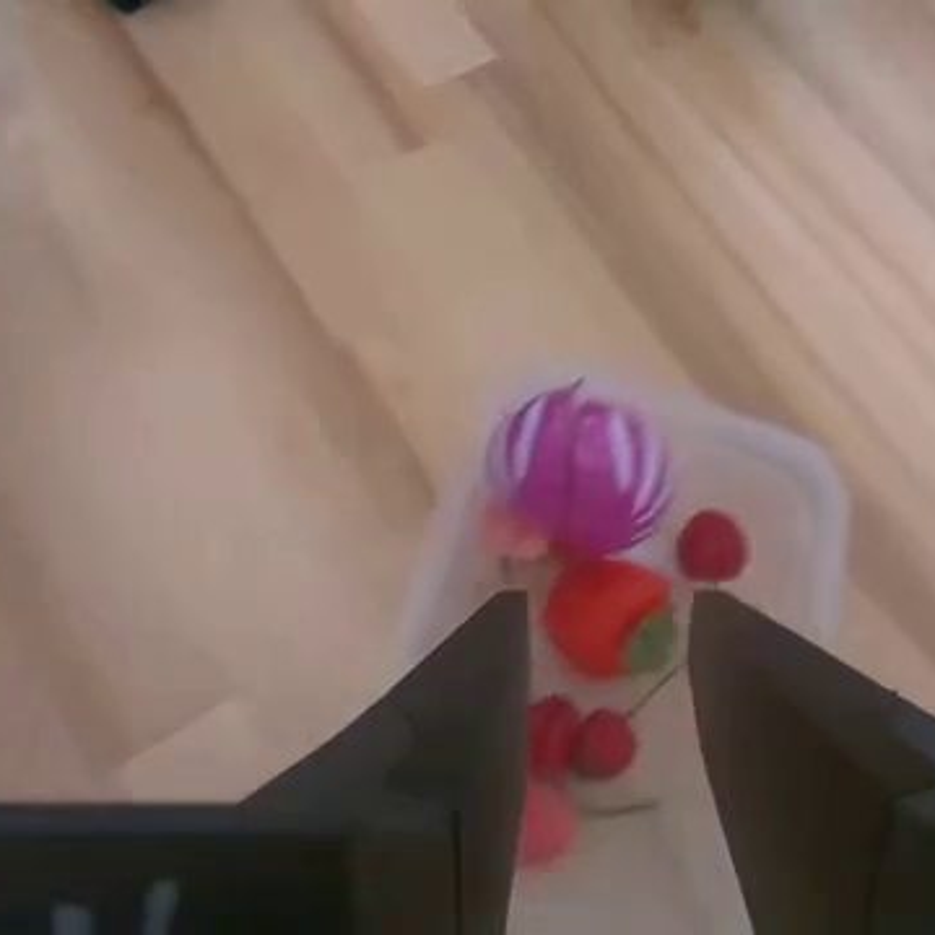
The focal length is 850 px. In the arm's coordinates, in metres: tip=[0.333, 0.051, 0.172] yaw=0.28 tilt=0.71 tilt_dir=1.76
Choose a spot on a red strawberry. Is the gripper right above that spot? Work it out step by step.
Red strawberry: at (712, 549)
Where the gripper would land: (533, 721)
Gap right in the image ≈ 0.062 m
Gap up in the image ≈ 0.057 m
Image right, in the arm's axes = (cos(yaw), sin(yaw)) = (cos(0.28), sin(0.28)) = (0.961, 0.276)
Image up, in the arm's axes = (-sin(yaw), cos(yaw)) = (-0.276, 0.961)
Move = gap right × image right + gap up × image up = 0.062 × (0.961, 0.276) + 0.057 × (-0.276, 0.961) = (0.044, 0.072) m
New position = tip + move = (0.333, 0.051) + (0.044, 0.072) = (0.377, 0.123) m
Distance to move = √(0.044² + 0.072²) = 0.084 m
Lined up (within 0.02 m)? 0.084 ≥ 0.02, so no
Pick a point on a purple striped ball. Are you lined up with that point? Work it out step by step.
Purple striped ball: at (580, 453)
Where the gripper would land: (533, 721)
Gap right in the image ≈ 0.007 m
Gap up in the image ≈ 0.066 m
Image right, in the arm's axes = (cos(yaw), sin(yaw)) = (cos(0.28), sin(0.28)) = (0.961, 0.276)
Image up, in the arm's axes = (-sin(yaw), cos(yaw)) = (-0.276, 0.961)
Move = gap right × image right + gap up × image up = 0.007 × (0.961, 0.276) + 0.066 × (-0.276, 0.961) = (-0.011, 0.065) m
New position = tip + move = (0.333, 0.051) + (-0.011, 0.065) = (0.322, 0.116) m
Distance to move = √((-0.011)² + 0.065²) = 0.066 m
Lined up (within 0.02 m)? 0.066 ≥ 0.02, so no
